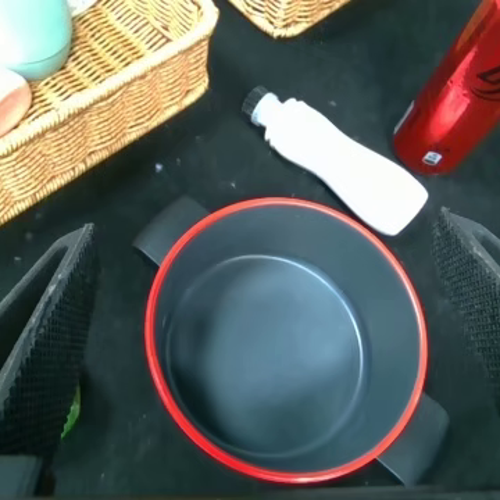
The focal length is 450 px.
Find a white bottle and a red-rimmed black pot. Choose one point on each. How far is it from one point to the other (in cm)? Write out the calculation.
White bottle: at (379, 189), depth ≈ 31.1 cm
Red-rimmed black pot: at (286, 331), depth ≈ 29.6 cm
Gap across the image ≈ 11.6 cm
Depth gap = 31.1 - 29.6 = 1.5 cm
Straight-line distance = √(gap across the image² + depth gap²) = √(11.6² + 1.5²) = 11.7 cm
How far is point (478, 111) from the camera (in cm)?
29.2
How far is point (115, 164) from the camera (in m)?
0.332
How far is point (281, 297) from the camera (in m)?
0.305
